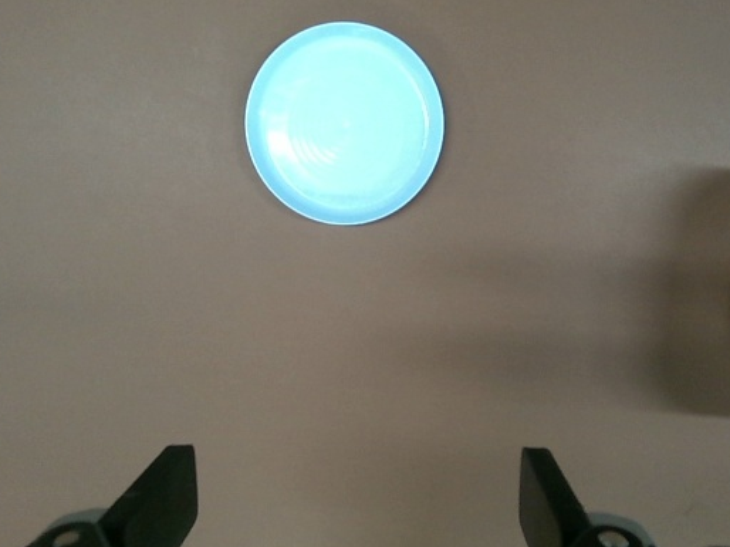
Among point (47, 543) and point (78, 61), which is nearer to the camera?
point (47, 543)

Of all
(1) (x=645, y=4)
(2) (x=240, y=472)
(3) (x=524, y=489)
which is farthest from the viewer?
(2) (x=240, y=472)

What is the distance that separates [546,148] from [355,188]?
191 millimetres

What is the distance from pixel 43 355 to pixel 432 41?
498 mm

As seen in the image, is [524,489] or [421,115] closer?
[524,489]

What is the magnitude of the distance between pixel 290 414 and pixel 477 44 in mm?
412

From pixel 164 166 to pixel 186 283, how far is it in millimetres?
116

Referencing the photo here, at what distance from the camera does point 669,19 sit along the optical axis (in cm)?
51.0

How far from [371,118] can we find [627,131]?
0.251 metres

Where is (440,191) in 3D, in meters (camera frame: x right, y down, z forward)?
(0.075, -0.081, 0.539)

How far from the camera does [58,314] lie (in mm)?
565

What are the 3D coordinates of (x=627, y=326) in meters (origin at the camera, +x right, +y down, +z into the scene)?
(0.270, 0.054, 0.552)

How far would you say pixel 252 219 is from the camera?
0.547 meters

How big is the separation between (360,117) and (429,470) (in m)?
0.369

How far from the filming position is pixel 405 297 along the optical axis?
1.817ft

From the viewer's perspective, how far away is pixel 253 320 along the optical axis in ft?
1.840

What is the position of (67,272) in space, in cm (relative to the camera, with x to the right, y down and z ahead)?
(-29.5, -0.2, 55.9)

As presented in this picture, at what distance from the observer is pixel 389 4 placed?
20.32 inches

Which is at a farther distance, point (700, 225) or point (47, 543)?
point (700, 225)

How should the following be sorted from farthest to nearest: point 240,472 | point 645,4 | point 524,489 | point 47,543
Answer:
point 240,472 > point 645,4 > point 524,489 > point 47,543

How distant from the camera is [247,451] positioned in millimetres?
580

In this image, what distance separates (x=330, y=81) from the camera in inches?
20.54

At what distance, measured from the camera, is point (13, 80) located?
534 mm
